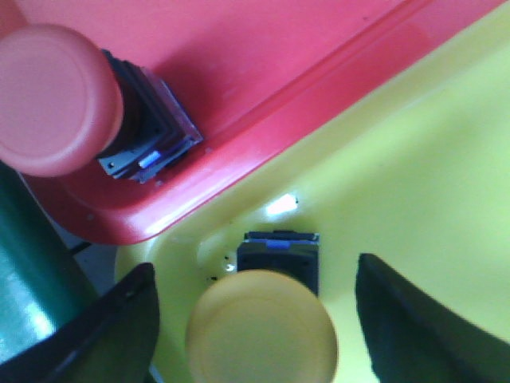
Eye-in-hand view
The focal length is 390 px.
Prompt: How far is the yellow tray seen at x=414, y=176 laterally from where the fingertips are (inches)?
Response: Right by 2.5 in.

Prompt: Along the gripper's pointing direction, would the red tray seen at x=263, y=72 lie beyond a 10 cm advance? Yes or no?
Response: No.

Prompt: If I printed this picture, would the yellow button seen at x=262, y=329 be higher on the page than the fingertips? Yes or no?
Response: No.

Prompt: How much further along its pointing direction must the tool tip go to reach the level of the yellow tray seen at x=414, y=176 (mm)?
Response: Roughly 55 mm.

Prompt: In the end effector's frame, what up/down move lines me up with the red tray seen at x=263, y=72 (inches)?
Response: Up by 2.2 in.

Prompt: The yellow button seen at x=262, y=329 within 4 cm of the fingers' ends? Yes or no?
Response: Yes.

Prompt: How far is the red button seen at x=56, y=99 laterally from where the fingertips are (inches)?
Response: Left by 2.0 in.

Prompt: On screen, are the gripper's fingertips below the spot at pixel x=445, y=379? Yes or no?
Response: No.

